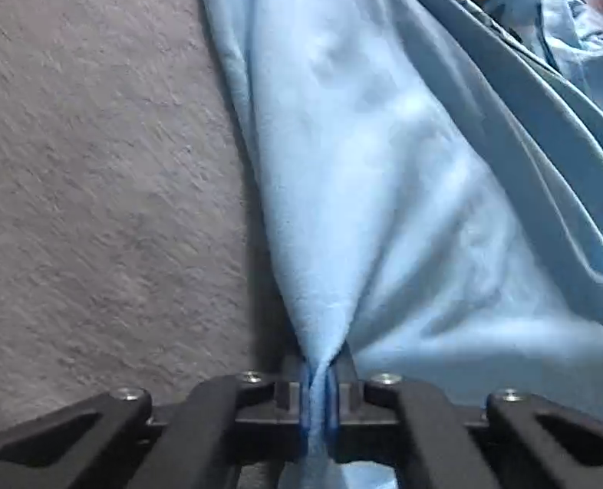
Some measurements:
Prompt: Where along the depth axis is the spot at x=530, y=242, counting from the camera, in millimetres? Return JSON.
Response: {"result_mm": 210}

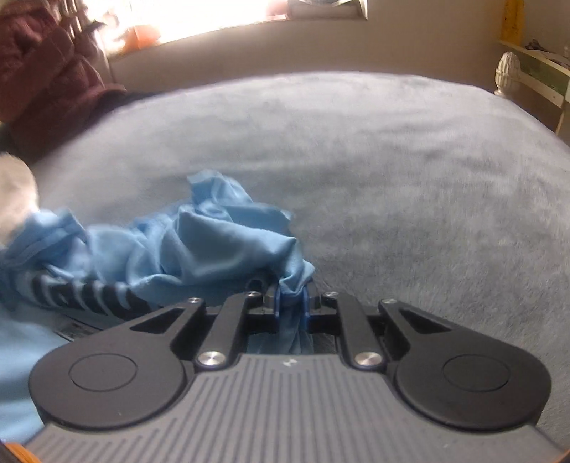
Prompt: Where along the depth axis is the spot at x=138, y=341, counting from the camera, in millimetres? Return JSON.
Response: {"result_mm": 59}

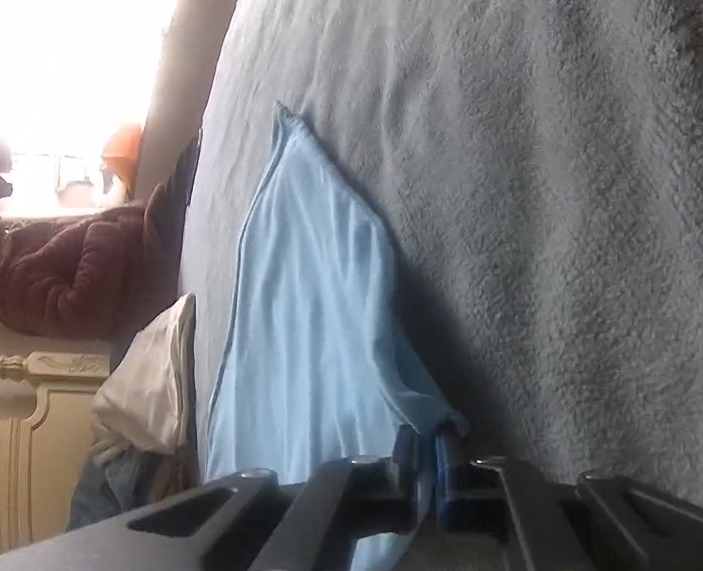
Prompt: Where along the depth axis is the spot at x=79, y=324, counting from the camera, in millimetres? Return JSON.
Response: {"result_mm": 1105}

